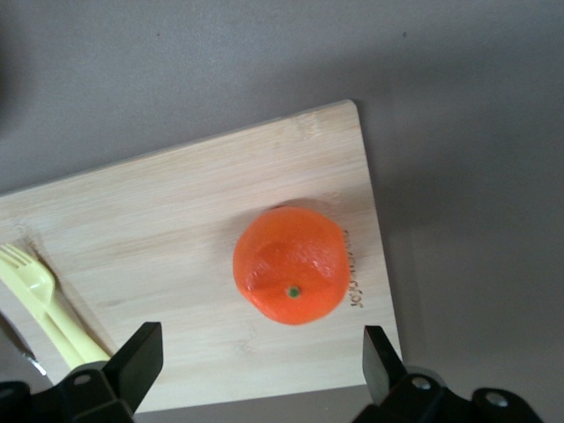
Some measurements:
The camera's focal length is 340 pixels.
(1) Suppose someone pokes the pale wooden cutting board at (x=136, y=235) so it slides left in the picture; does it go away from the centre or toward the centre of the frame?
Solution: away from the centre
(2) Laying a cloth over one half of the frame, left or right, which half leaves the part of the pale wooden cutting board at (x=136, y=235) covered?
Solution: left
